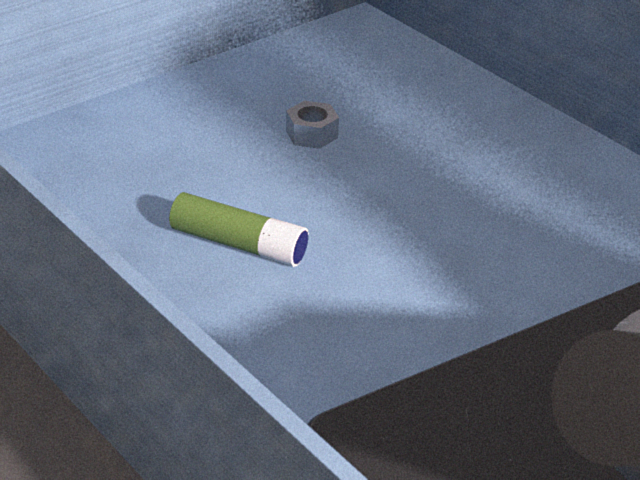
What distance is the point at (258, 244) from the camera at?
I'd say 44.6 centimetres.
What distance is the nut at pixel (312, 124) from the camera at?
I'd say 50.8 centimetres.
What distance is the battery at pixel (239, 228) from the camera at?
I'd say 44.8 centimetres.
